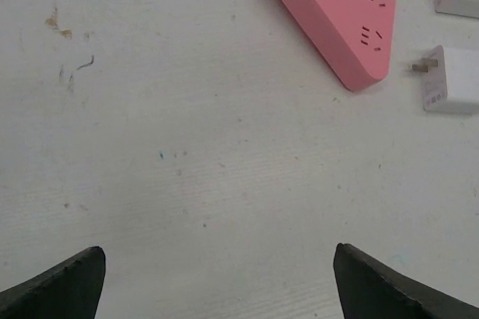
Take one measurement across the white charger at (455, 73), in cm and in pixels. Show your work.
True span ≈ 5.6 cm
Edges: (455, 48), (455, 112)
Span in pixels = 112 - 48 = 64 px
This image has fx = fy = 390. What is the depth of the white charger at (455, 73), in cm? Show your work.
Distance = focal length · true span / span in pixels = 390 · 5.6 / 64 = 34.1 cm
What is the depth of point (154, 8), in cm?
31.6
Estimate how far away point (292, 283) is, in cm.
31.0
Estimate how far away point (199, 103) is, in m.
0.314
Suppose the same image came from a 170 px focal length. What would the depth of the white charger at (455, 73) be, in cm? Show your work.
Distance = focal length · true span / span in pixels = 170 · 5.6 / 64 = 14.9 cm
